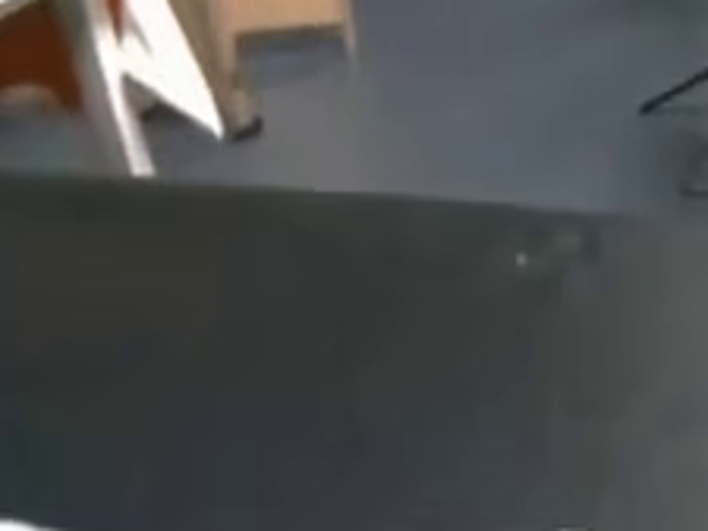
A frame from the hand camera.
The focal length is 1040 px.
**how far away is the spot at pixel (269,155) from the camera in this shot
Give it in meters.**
2.441 meters

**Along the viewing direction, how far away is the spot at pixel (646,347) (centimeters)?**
42.4 centimeters

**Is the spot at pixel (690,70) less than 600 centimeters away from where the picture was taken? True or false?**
True

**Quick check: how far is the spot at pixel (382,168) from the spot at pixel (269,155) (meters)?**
0.286 meters

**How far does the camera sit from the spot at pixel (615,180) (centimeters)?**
212.3 centimeters

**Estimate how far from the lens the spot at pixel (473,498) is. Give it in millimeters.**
372 millimeters

